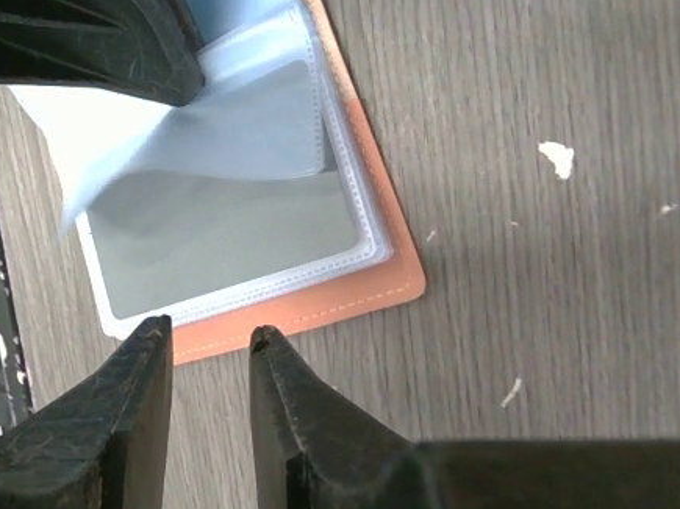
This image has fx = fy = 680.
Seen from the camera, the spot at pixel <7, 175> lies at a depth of 23.2 cm.
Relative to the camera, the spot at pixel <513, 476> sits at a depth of 3.6 cm.
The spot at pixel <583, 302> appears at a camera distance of 18.8 cm.
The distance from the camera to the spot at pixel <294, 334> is 21.2 cm.
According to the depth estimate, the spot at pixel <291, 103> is 18.8 cm from the camera.
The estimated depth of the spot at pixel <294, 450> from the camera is 7.9 cm.
